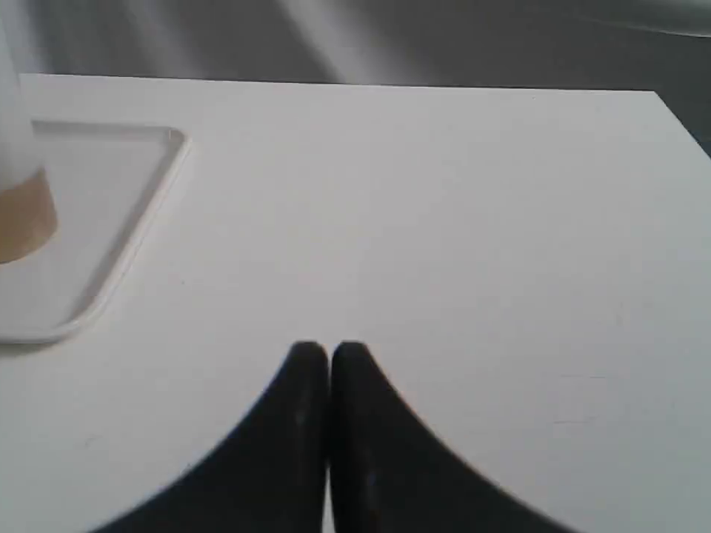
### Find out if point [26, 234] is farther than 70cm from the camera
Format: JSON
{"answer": false}

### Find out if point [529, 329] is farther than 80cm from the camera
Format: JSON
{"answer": false}

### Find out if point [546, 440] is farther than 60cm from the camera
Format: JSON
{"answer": false}

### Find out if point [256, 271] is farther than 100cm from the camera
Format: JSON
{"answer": false}

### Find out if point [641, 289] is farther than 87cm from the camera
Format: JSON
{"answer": false}

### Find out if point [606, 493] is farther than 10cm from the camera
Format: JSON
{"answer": true}

